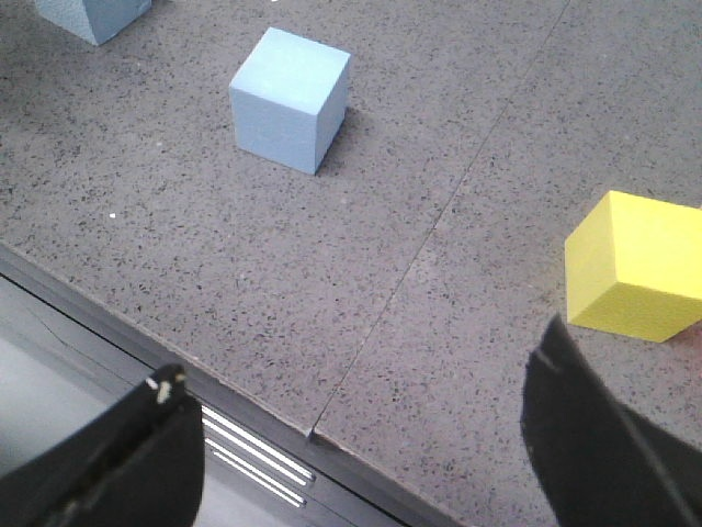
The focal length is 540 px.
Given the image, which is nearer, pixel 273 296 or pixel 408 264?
pixel 273 296

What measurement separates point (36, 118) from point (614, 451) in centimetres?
40.7

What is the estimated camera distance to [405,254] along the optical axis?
352 millimetres

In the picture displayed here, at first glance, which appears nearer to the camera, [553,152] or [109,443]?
[109,443]

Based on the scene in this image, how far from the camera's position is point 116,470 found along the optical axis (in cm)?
8.1

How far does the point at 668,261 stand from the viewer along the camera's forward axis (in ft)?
0.975

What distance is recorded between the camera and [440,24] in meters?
0.472

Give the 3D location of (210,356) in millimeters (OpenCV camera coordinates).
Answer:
(-78, 59, 305)

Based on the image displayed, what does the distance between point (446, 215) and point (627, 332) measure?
0.132m

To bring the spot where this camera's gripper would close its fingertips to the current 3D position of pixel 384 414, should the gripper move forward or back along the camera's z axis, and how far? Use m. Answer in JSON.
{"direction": "forward", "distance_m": 0.183}

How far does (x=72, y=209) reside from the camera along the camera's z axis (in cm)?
34.2

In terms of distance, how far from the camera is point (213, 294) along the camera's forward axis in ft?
1.062

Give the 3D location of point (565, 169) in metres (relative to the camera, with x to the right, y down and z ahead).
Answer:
(0.162, -0.060, 0.403)

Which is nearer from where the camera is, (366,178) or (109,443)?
(109,443)

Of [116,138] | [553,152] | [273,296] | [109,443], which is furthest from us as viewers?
[553,152]

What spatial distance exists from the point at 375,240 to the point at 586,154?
7.31 inches

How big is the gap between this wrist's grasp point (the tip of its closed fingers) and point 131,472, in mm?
48

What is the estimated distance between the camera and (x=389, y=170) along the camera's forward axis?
0.385 metres

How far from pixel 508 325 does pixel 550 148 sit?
156 millimetres

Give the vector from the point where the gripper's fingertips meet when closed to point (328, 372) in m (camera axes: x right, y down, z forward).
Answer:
(-0.014, 0.037, 0.191)

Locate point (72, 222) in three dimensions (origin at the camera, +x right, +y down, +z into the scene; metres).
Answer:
(-0.171, -0.018, 0.338)

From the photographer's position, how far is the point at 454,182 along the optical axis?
0.386m

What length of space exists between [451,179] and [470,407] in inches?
6.35

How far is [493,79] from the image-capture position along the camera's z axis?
44.4 cm

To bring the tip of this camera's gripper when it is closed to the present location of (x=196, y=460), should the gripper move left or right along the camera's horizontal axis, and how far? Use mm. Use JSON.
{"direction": "left", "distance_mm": 34}

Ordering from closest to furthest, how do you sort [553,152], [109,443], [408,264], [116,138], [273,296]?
[109,443] → [273,296] → [408,264] → [116,138] → [553,152]

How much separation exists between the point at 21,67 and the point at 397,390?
0.351 metres
